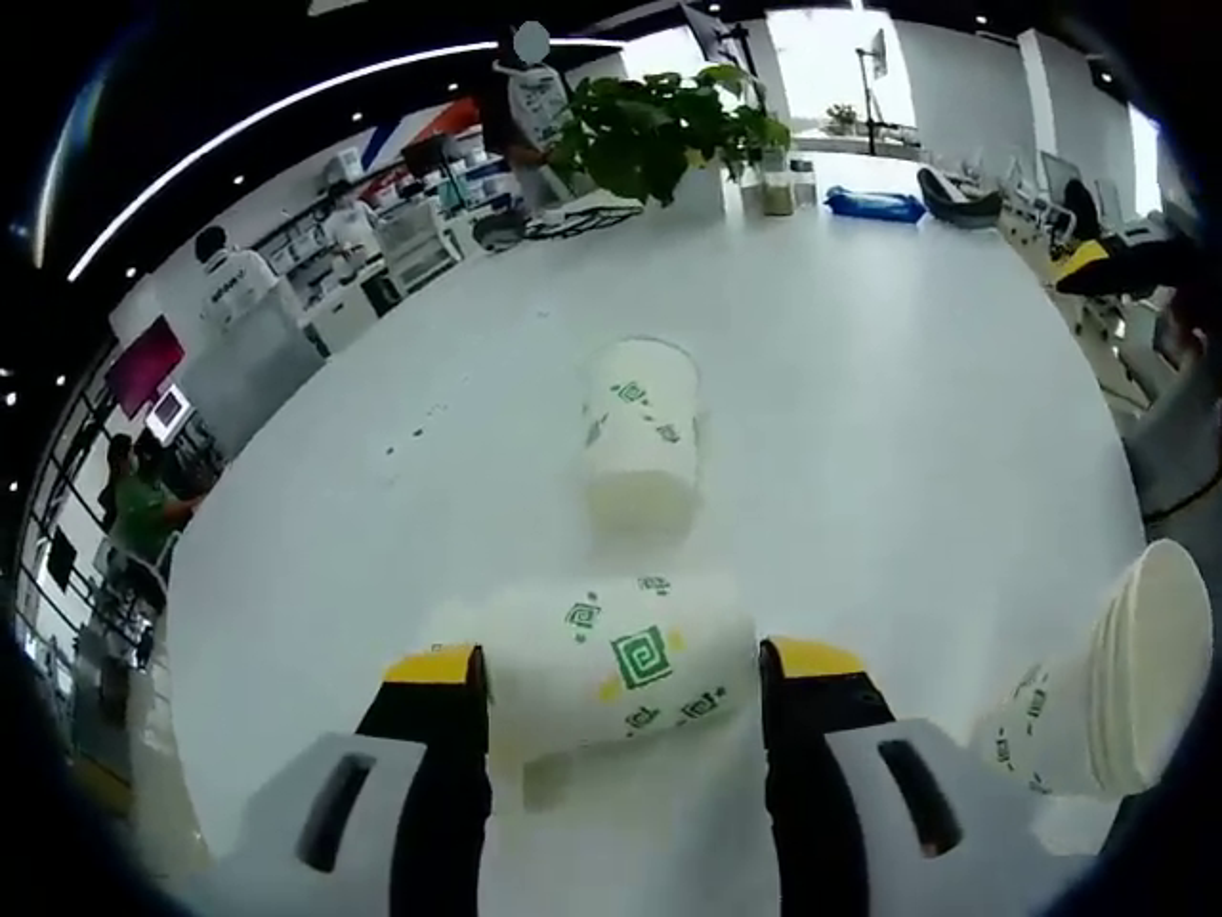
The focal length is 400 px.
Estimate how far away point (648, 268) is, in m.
0.47
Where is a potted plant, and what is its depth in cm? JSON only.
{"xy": [638, 134], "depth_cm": 44.0}
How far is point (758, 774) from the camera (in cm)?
11.2
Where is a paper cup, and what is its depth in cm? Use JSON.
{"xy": [642, 400], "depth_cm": 18.8}
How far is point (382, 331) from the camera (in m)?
0.68
